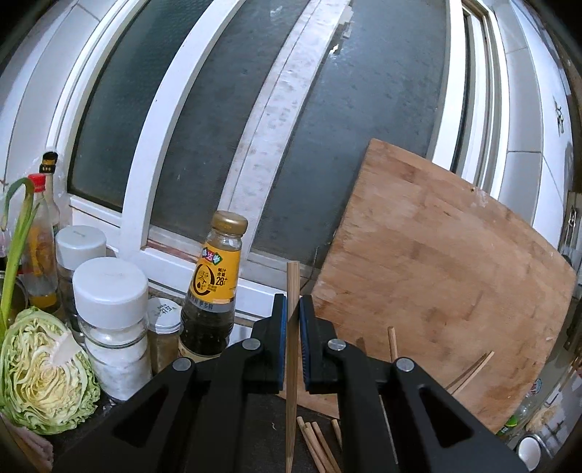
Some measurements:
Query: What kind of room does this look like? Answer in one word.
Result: Kitchen
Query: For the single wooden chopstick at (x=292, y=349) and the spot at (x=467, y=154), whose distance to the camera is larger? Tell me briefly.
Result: The spot at (x=467, y=154).
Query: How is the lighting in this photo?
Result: Fairly bright and even
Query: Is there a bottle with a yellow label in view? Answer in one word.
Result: Yes
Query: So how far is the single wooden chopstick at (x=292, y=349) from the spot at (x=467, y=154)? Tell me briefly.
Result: Straight line: 18.5 inches.
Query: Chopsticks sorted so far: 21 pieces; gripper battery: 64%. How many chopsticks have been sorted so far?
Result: So far, 21 pieces have been sorted.
